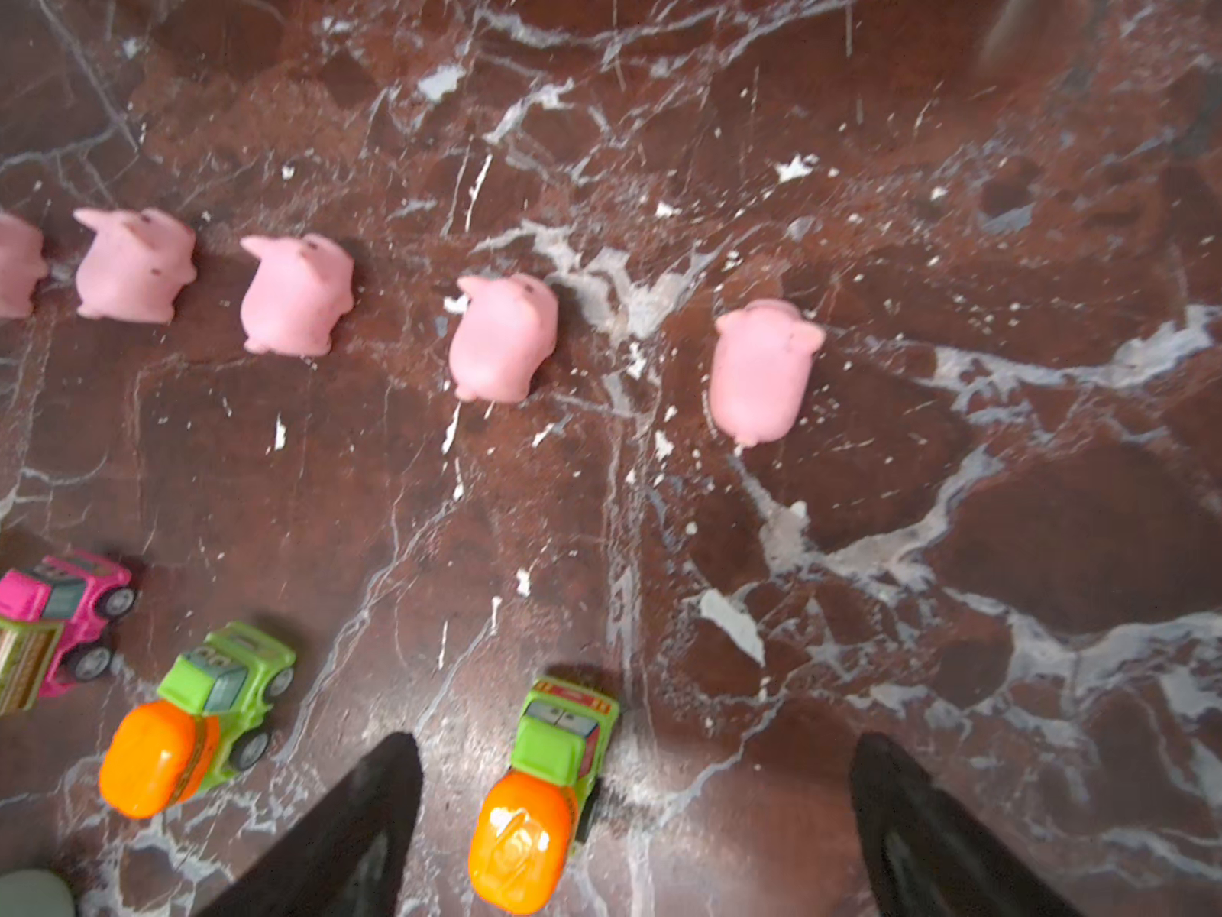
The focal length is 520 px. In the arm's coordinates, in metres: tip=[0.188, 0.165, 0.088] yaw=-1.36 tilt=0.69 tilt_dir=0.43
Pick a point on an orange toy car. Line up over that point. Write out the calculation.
Orange toy car: pixel (531, 811)
Where the gripper would land: (667, 673)
Gap right in the image ≈ -0.034 m
Gap up in the image ≈ -0.028 m
Image right, in the arm's axes = (cos(yaw), sin(yaw)) = (cos(-1.36), sin(-1.36)) = (0.209, -0.978)
Image up, in the arm's axes = (-sin(yaw), cos(yaw)) = (0.978, 0.209)
Move = gap right × image right + gap up × image up = -0.034 × (0.209, -0.978) + (-0.028) × (0.978, 0.209) = (-0.034, 0.027) m
Target = tip + move = (0.188, 0.165) + (-0.034, 0.027) = (0.154, 0.192) m
Length of the move = √((-0.034)² + 0.027²) = 0.043 m
Lined up before moving (within 0.02 m)? 0.043 ≥ 0.02, so no
